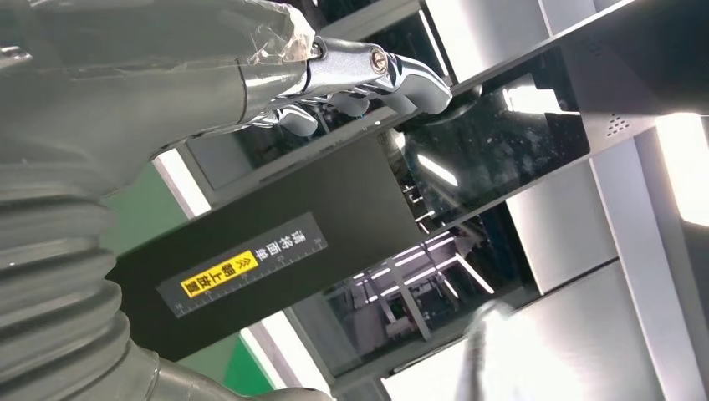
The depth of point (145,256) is 40 centimeters.
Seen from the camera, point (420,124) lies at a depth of 39 centimeters.
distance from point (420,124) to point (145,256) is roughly 34 centimeters
